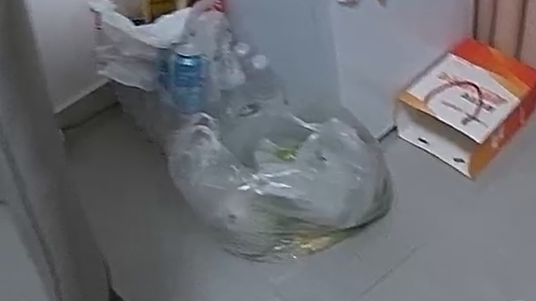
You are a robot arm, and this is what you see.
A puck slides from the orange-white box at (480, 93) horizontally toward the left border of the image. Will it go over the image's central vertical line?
yes
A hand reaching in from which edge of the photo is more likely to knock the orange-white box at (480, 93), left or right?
right
